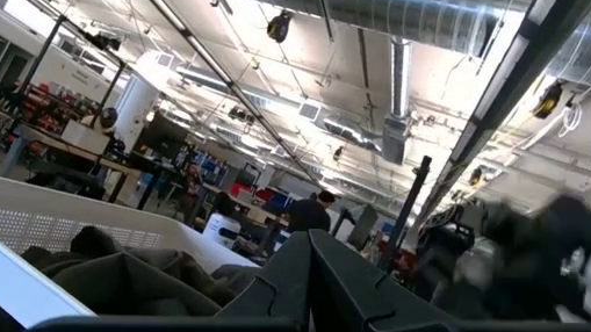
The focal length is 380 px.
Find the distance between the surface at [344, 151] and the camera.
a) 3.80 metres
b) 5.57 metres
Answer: b) 5.57 metres
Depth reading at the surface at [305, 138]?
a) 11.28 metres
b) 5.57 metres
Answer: b) 5.57 metres
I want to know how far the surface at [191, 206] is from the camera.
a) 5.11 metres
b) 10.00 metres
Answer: a) 5.11 metres
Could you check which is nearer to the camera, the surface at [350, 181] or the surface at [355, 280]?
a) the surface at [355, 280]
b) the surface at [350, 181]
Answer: a) the surface at [355, 280]
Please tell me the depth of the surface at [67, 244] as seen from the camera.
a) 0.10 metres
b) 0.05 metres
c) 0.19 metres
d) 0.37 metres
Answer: d) 0.37 metres
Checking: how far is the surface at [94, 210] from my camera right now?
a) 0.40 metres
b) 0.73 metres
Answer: a) 0.40 metres
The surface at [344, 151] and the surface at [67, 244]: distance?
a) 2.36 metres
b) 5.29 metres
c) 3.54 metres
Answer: b) 5.29 metres
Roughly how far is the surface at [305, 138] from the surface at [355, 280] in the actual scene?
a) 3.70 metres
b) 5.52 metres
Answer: b) 5.52 metres
